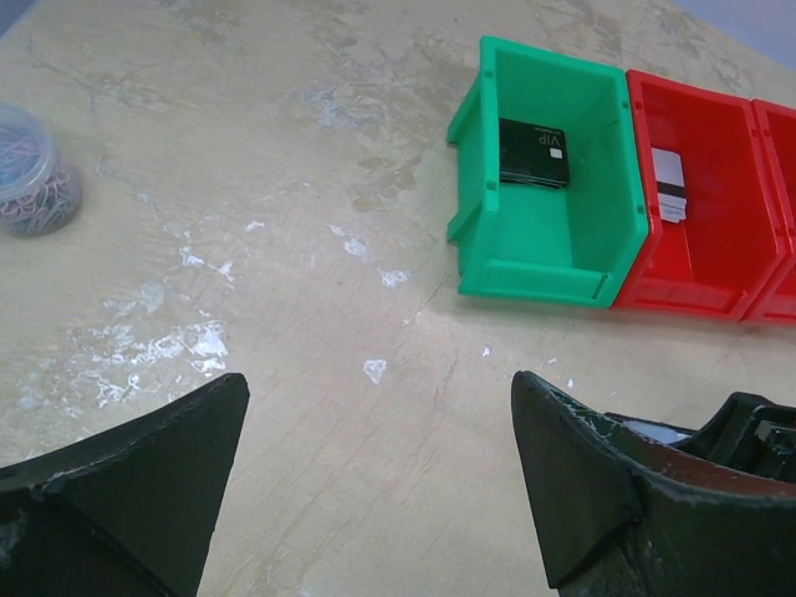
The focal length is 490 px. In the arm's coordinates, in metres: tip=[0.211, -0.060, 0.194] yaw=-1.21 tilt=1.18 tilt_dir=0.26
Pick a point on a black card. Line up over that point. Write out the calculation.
Black card: pixel (531, 148)
Spot straight below the gripper: (326, 430)
Offset right in the picture ≈ 0.162 m
Offset up in the picture ≈ 0.235 m
Picture right, in the arm's axes = (cos(yaw), sin(yaw)) = (cos(-1.21), sin(-1.21)) = (0.353, -0.936)
Picture up, in the arm's axes = (-sin(yaw), cos(yaw)) = (0.936, 0.353)
Move = offset right * picture right + offset up * picture up = 0.162 * (0.353, -0.936) + 0.235 * (0.936, 0.353) = (0.277, -0.069) m
Target = tip + move = (0.211, -0.060) + (0.277, -0.069) = (0.488, -0.129) m
Length of the move = sqrt(0.277^2 + (-0.069)^2) = 0.285 m
Already lined up (within 0.02 m)? 0.285 >= 0.02, so no
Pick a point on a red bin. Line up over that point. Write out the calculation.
Red bin: pixel (705, 264)
Spot straight below the gripper: (326, 430)
Offset right in the picture ≈ 0.315 m
Offset up in the picture ≈ 0.140 m
Picture right, in the arm's axes = (cos(yaw), sin(yaw)) = (cos(-1.21), sin(-1.21)) = (0.353, -0.936)
Picture up, in the arm's axes = (-sin(yaw), cos(yaw)) = (0.936, 0.353)
Move = offset right * picture right + offset up * picture up = 0.315 * (0.353, -0.936) + 0.140 * (0.936, 0.353) = (0.242, -0.245) m
Target = tip + move = (0.211, -0.060) + (0.242, -0.245) = (0.453, -0.305) m
Length of the move = sqrt(0.242^2 + (-0.245)^2) = 0.344 m
Already lined up (within 0.02 m)? 0.344 >= 0.02, so no
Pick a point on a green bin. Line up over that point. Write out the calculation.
Green bin: pixel (537, 243)
Spot straight below the gripper: (326, 430)
Offset right in the picture ≈ 0.165 m
Offset up in the picture ≈ 0.151 m
Picture right, in the arm's axes = (cos(yaw), sin(yaw)) = (cos(-1.21), sin(-1.21)) = (0.353, -0.936)
Picture up, in the arm's axes = (-sin(yaw), cos(yaw)) = (0.936, 0.353)
Move = offset right * picture right + offset up * picture up = 0.165 * (0.353, -0.936) + 0.151 * (0.936, 0.353) = (0.200, -0.101) m
Target = tip + move = (0.211, -0.060) + (0.200, -0.101) = (0.411, -0.161) m
Length of the move = sqrt(0.200^2 + (-0.101)^2) = 0.224 m
Already lined up (within 0.02 m)? 0.224 >= 0.02, so no
